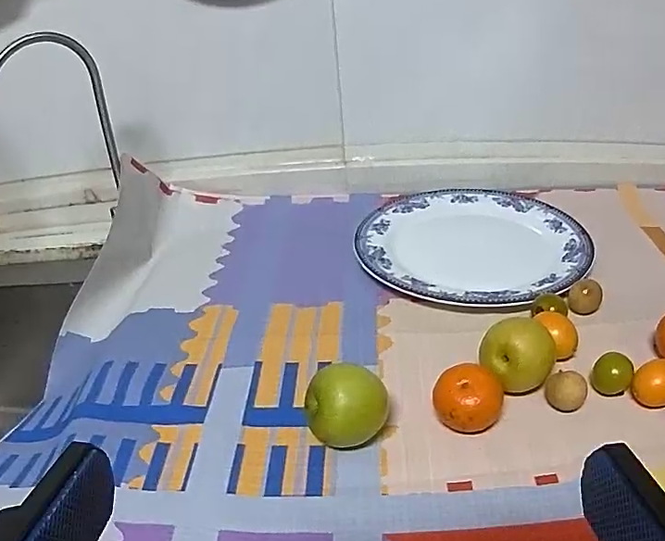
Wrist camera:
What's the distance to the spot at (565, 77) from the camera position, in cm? The depth is 54.9 cm.
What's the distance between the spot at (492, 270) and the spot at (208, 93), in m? That's roughly 0.349 m.
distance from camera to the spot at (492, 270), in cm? I'd say 47.9 cm.
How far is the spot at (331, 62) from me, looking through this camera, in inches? I'd say 22.1 in.
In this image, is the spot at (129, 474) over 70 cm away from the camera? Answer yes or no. no
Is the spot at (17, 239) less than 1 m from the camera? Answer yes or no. yes
